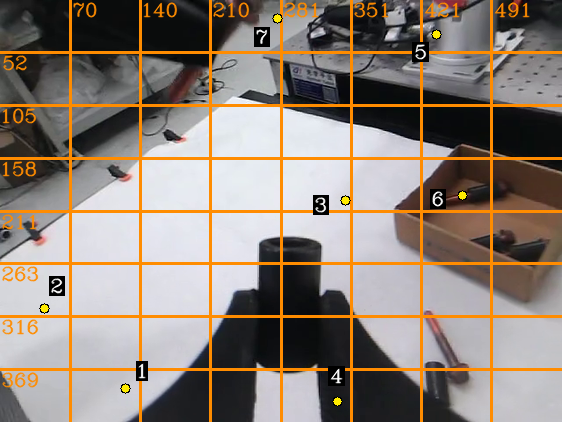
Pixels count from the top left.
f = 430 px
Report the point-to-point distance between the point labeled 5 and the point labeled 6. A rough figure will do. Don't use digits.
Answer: two hundred ninety-eight millimetres
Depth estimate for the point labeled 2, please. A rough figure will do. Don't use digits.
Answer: five hundred forty-eight millimetres
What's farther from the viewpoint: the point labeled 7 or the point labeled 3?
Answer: the point labeled 7
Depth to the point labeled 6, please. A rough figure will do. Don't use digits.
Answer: five hundred eight millimetres
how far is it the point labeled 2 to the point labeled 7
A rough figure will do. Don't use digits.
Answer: two thousand four hundred ten millimetres
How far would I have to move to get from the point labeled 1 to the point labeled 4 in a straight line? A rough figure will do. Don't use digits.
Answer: four hundred thirty-five millimetres
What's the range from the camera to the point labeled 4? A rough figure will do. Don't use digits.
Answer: seventy-nine millimetres
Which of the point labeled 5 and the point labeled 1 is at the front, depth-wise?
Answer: the point labeled 1
